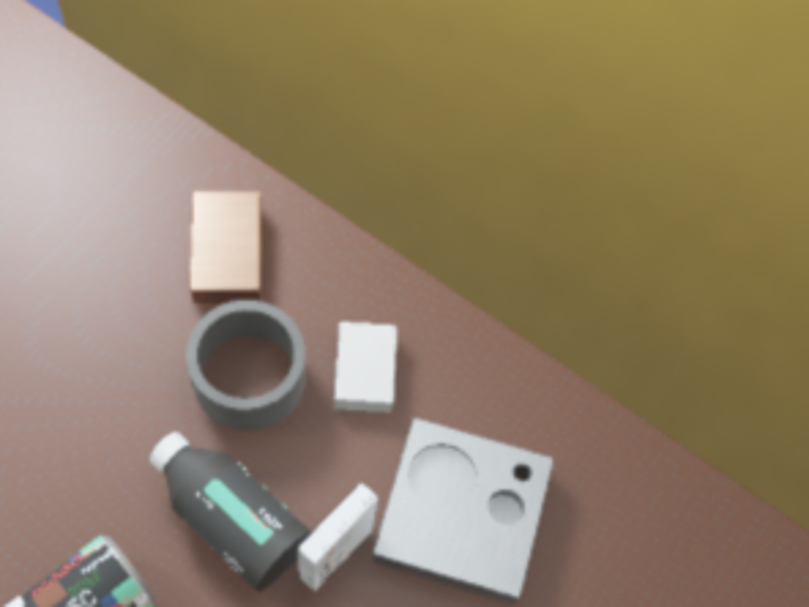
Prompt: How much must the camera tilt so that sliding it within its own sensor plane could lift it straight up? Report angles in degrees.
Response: 62 degrees

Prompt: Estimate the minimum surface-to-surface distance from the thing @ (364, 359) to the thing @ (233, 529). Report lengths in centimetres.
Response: 9.3 centimeters

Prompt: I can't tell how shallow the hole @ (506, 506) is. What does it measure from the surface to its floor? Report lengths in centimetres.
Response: 1.6 centimeters

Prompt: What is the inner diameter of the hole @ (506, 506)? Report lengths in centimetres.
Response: 2.8 centimeters

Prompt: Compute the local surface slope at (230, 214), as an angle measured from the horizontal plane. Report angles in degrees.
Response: 0 degrees

